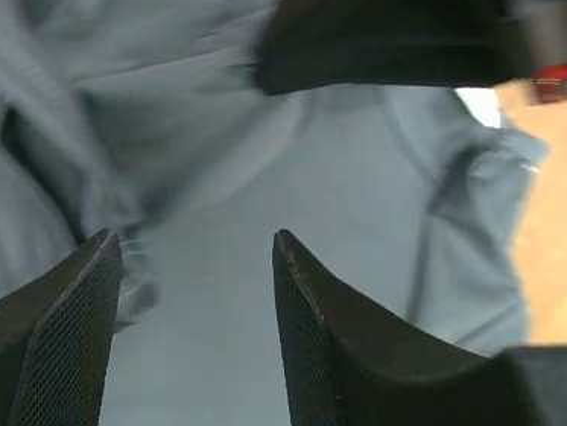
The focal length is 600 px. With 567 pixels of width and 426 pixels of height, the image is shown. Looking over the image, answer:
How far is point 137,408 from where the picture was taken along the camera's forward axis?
0.229 m

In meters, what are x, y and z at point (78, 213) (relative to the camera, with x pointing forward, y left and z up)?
(0.213, 0.075, 0.000)

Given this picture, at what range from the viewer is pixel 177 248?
0.236 m

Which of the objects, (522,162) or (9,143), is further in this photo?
(522,162)

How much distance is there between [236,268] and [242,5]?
0.112m

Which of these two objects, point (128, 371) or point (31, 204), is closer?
point (31, 204)

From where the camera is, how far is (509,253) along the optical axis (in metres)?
0.317

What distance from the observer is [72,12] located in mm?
212

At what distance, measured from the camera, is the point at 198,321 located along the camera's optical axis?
0.794ft

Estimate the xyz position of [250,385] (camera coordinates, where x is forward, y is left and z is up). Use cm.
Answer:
(25.5, 1.5, -7.2)

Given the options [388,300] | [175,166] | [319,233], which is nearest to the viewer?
[175,166]

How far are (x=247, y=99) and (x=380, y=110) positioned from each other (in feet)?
0.318

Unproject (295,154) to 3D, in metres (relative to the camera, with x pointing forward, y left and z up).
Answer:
(0.266, -0.005, 0.026)

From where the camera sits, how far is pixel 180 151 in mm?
221

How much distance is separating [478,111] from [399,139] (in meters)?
0.052

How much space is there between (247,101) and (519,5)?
0.372 ft

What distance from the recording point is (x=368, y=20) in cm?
15.3

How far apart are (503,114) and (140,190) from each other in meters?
0.212

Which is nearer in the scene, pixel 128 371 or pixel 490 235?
pixel 128 371

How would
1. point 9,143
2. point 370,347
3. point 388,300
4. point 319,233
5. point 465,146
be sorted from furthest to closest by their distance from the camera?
point 465,146 > point 388,300 > point 319,233 > point 9,143 > point 370,347

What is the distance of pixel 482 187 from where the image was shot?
29.9 centimetres

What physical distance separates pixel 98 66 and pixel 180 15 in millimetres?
41

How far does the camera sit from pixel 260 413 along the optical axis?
0.846 ft
